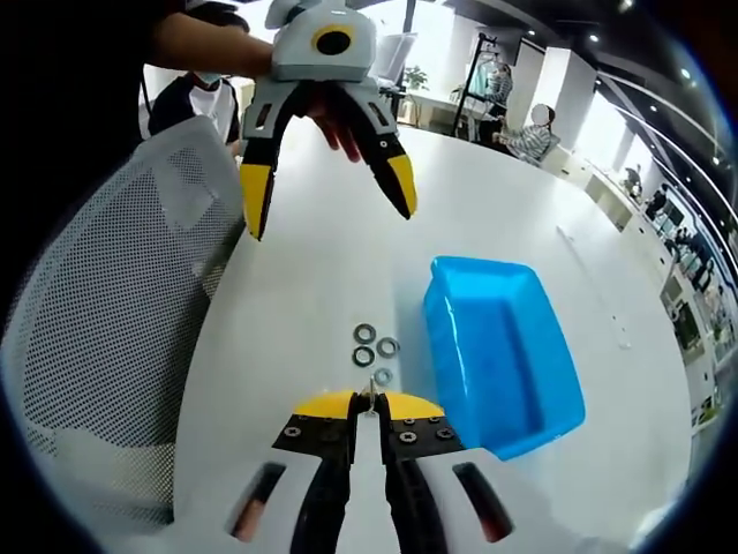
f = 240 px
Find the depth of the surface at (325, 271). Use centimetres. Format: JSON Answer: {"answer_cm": 24.6}
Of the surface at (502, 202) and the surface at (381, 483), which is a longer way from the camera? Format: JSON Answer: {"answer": "surface at (502, 202)"}
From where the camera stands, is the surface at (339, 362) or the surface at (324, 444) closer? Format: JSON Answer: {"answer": "surface at (324, 444)"}
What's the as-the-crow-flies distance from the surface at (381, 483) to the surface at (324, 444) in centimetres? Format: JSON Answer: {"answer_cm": 11.6}
